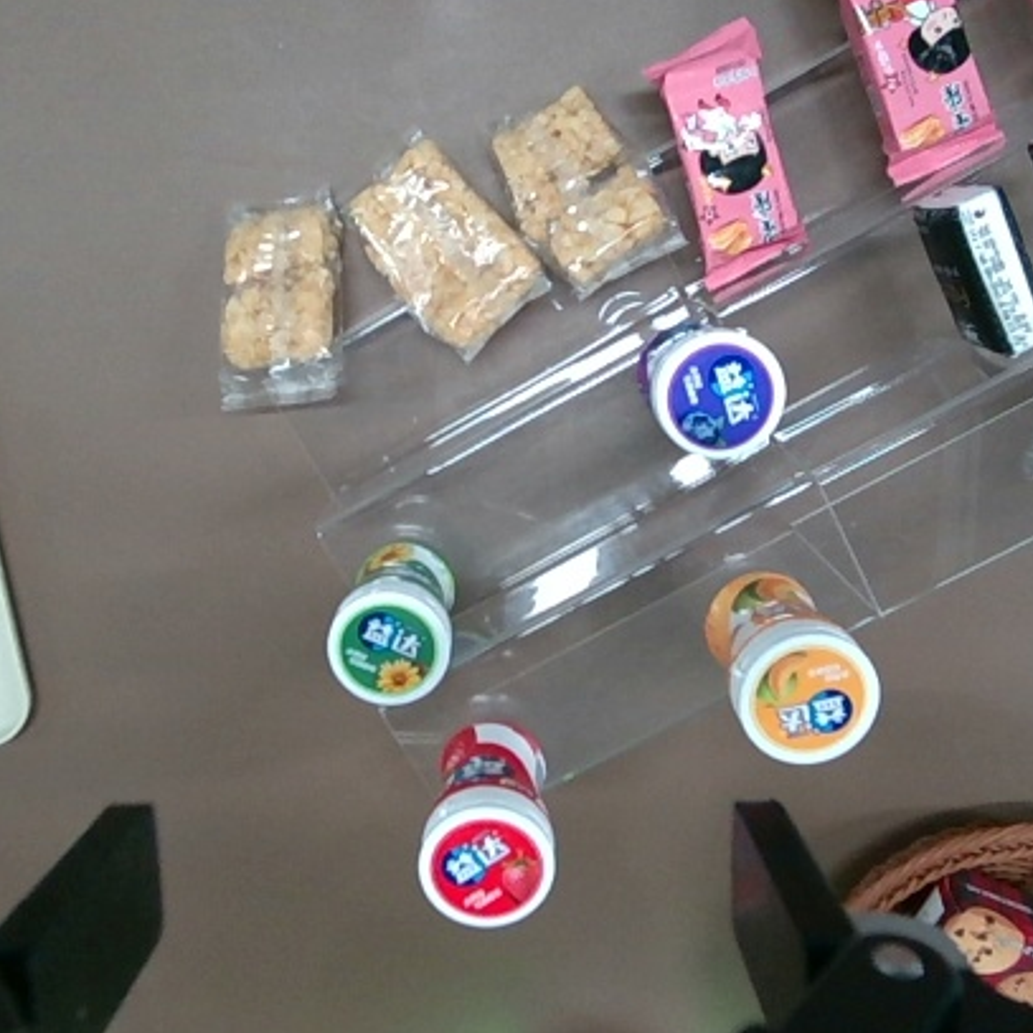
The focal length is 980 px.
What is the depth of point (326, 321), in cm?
53.2
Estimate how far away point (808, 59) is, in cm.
54.0
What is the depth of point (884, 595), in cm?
60.1
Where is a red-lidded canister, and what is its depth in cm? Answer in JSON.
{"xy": [488, 843], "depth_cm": 38.6}
